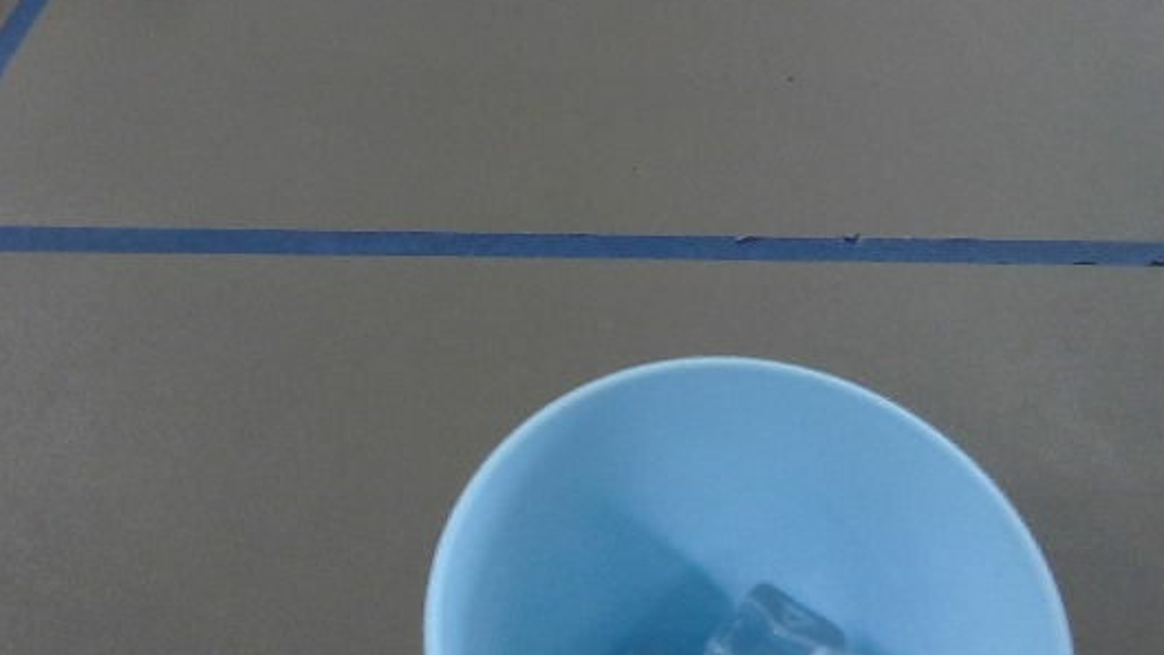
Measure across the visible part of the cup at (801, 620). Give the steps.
Actual size ≈ 8.0 cm
Opposite edges: (426, 620), (1065, 620)
Size in pixels = 1065 - 426 = 639 px
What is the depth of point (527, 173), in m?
0.305
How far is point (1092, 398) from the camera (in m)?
0.258
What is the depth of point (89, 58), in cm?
33.1
